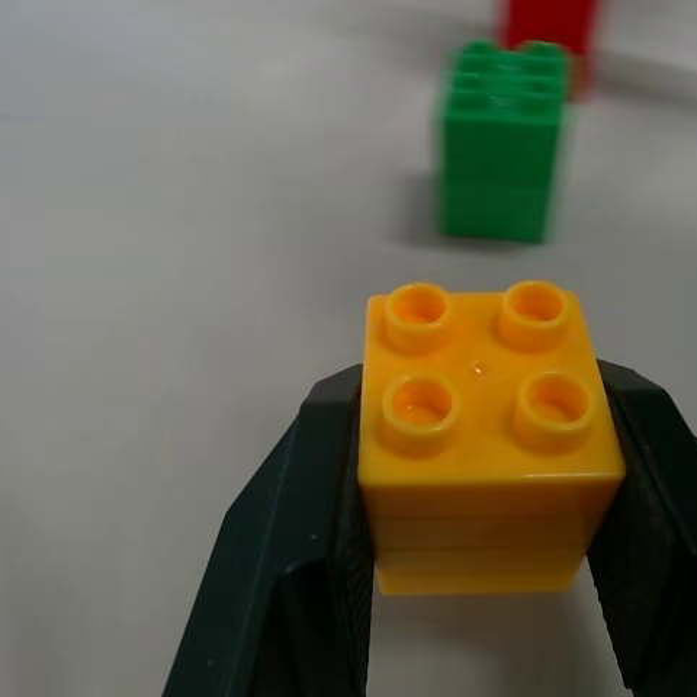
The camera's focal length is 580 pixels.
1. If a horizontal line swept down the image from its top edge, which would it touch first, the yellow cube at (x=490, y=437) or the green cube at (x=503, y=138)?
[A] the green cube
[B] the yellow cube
A
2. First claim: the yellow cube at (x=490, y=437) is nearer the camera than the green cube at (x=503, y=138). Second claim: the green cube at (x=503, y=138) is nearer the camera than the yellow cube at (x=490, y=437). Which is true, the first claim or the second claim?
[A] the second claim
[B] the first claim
B
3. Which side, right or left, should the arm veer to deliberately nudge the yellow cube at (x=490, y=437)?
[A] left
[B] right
B
